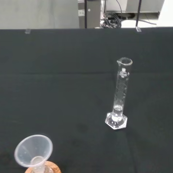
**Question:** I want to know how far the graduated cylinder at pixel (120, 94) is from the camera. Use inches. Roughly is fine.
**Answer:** 20 in

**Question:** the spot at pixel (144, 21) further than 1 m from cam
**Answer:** yes

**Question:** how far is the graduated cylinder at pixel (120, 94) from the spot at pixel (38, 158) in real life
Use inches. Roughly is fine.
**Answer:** 9 in

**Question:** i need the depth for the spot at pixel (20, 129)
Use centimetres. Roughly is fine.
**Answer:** 57 cm

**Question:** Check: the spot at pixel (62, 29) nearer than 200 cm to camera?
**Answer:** yes

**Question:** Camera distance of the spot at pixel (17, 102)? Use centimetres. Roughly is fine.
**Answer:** 64 cm

